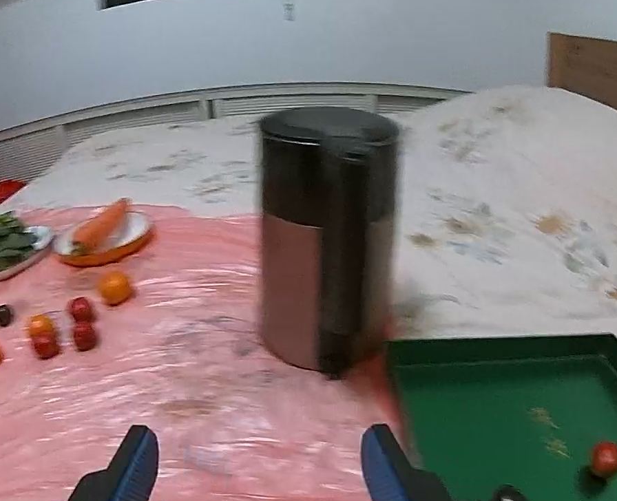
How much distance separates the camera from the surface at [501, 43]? 74.5 inches.
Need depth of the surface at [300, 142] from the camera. 12.9 inches.
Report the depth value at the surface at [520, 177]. 32.1 inches.
